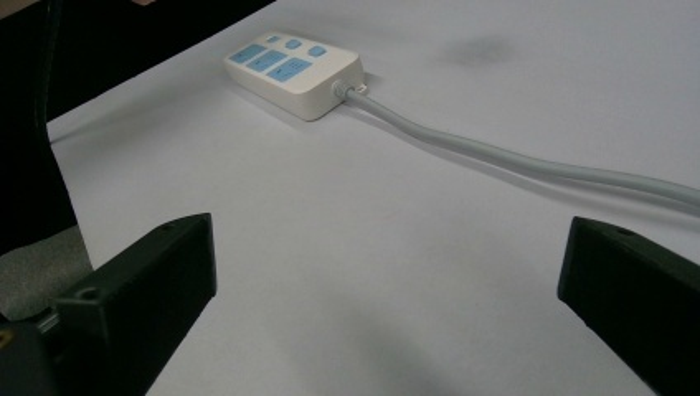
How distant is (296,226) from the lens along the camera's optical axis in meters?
0.227

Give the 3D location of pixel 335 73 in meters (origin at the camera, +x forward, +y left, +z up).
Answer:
(0.286, 0.010, 0.100)

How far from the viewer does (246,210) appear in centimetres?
25.0

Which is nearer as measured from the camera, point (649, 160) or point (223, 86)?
point (649, 160)

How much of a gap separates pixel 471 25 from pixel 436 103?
115 mm

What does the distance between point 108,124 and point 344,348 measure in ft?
1.335

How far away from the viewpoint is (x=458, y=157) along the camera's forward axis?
22.7 cm

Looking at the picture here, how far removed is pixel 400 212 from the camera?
8.34 inches

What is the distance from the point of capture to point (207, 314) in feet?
0.663

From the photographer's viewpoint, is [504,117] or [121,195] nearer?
[504,117]

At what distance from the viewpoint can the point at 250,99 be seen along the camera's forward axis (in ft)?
1.164

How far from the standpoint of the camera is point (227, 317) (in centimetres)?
19.8

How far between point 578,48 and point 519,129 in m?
0.097

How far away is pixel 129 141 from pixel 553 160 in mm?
387

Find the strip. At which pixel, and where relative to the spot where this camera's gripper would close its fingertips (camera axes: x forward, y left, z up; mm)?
(294, 73), offset (190, 55, 115)

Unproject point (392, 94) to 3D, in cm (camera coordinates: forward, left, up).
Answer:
(29.2, -3.6, 8.5)

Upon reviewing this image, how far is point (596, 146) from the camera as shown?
0.203 metres

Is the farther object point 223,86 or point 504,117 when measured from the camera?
point 223,86
